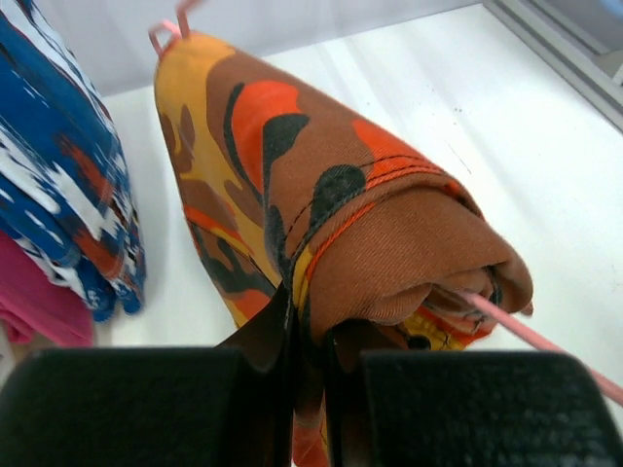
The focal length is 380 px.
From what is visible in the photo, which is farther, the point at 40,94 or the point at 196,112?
the point at 40,94

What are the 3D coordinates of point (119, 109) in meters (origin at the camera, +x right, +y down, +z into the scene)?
(-0.301, -0.196, 0.581)

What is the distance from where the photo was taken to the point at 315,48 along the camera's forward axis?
61.5 cm

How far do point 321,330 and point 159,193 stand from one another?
44.4 cm

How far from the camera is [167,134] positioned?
232mm

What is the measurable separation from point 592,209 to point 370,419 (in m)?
0.479

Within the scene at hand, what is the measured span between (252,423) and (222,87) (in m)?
0.155

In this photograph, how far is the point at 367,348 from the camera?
7.7 cm

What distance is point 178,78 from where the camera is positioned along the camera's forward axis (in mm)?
202

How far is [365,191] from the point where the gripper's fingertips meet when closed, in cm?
6.0

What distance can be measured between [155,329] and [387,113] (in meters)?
0.392

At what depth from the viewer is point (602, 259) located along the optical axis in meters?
0.375

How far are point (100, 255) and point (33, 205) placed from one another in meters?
0.072

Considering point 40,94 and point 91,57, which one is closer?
point 40,94

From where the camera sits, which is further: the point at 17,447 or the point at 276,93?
the point at 276,93

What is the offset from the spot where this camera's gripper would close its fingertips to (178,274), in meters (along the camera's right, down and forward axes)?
(-0.146, 0.024, 0.264)

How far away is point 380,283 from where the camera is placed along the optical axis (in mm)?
91

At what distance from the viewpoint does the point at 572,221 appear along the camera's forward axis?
0.401 meters

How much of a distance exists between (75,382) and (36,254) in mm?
294

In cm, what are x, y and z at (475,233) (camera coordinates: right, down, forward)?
(4.4, -0.1, 10.3)

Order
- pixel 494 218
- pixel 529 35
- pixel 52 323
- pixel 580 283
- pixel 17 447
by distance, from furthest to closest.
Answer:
pixel 529 35, pixel 494 218, pixel 580 283, pixel 52 323, pixel 17 447

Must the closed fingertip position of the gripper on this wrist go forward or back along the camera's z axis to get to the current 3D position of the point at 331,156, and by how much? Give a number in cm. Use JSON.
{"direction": "back", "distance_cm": 3.8}

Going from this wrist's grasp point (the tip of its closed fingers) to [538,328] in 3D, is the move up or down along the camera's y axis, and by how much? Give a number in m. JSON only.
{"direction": "down", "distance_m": 0.067}

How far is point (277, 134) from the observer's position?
0.422 feet

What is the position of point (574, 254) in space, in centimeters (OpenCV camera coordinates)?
(26.3, 1.8, 38.1)

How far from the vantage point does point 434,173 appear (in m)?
0.107

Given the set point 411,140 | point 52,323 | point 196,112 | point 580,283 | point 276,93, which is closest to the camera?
point 276,93
